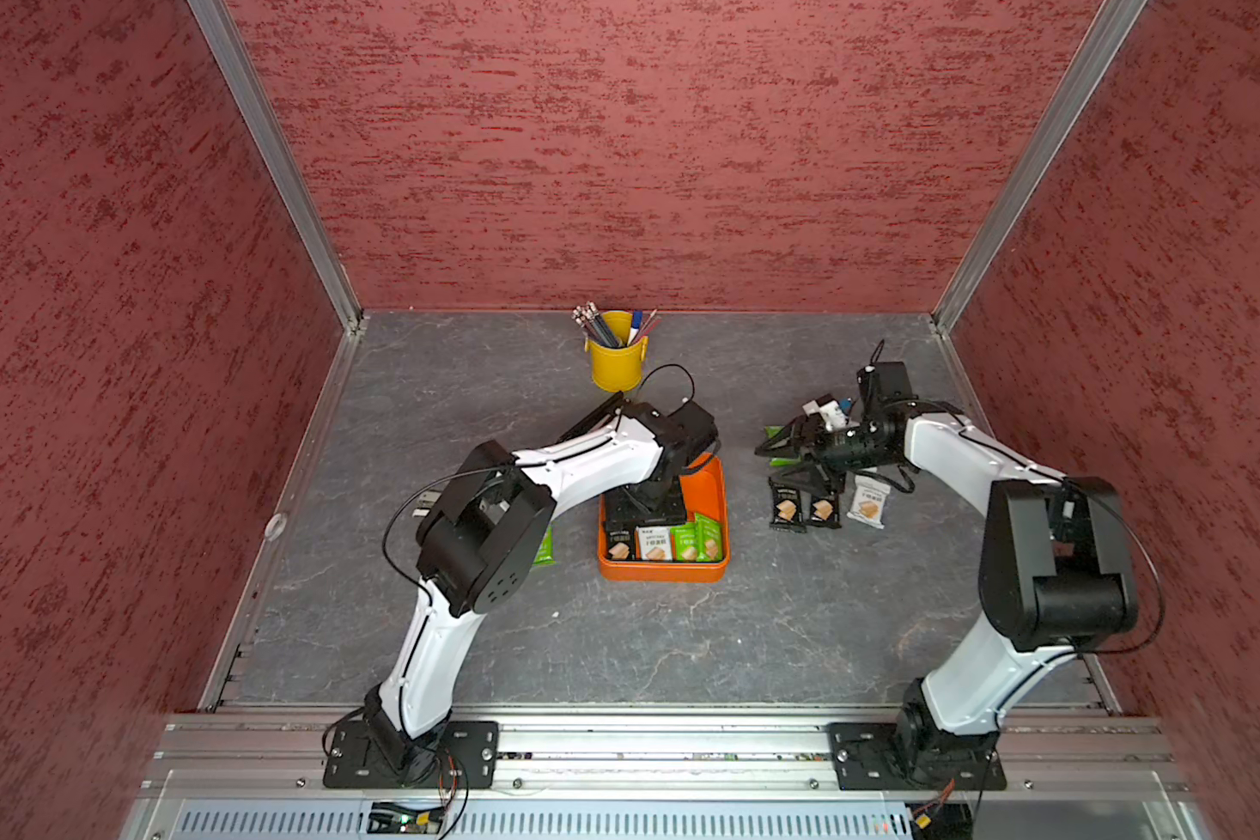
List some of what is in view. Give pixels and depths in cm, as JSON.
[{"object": "yellow pencil cup", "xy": [616, 367], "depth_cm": 107.4}, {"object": "coloured pencils bunch", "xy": [586, 316], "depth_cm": 99.1}, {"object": "aluminium front rail", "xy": [1130, 758], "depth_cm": 77.0}]
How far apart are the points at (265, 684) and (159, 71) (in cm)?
78.0
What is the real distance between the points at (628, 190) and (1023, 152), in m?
0.63
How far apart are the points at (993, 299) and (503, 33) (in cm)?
94.1
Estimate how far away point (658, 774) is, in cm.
74.8
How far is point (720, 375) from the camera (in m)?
1.15
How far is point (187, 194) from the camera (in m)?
0.80
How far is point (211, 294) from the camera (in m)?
0.85
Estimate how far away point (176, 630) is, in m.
0.79
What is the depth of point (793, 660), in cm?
83.4
